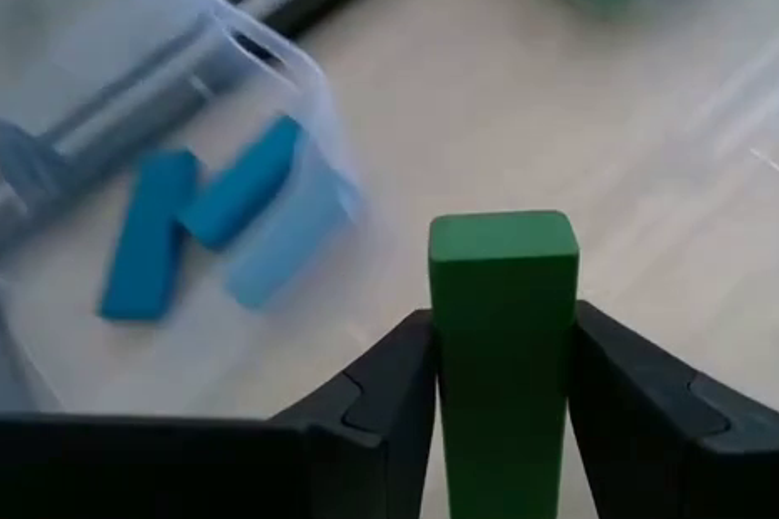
> What's the depth to the green block near (502, 253)? I need it in cm. Round it. Leave out the unit.
9
> Width of the blue block near (139, 288) please. I need it in cm. Round it. Leave out the unit.
3
> Please estimate the real-world length of the blue block near (139, 288), taking its longest visible dimension. I need it in cm. Round it. Leave out the unit.
9
> What's the camera's distance to the blue block near (139, 288)? I need it in cm. Round it. Leave out the unit.
25
